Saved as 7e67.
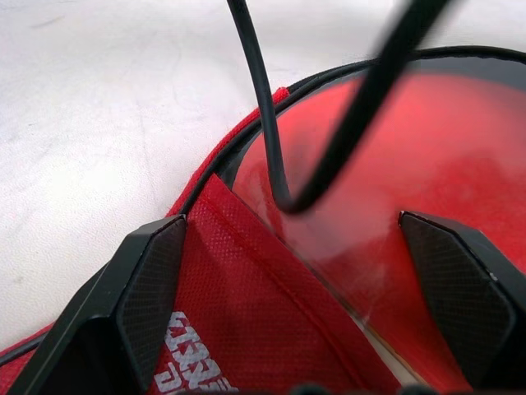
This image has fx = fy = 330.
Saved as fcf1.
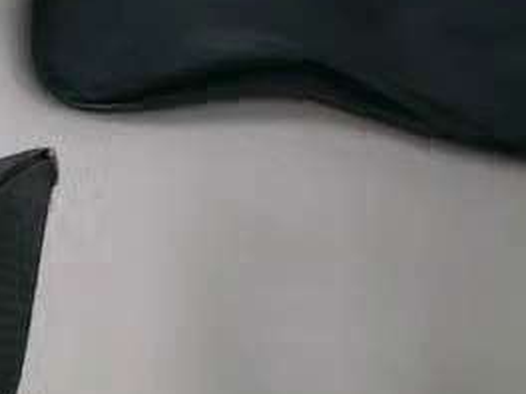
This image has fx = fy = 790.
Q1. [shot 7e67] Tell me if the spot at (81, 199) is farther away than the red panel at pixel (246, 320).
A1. Yep

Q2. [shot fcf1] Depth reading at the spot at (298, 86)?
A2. The camera is 21.8 cm from the spot at (298, 86).

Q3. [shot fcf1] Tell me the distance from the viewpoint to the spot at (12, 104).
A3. Somewhere near 23.0 cm.

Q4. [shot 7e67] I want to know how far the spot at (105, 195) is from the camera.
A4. Roughly 12.3 cm.

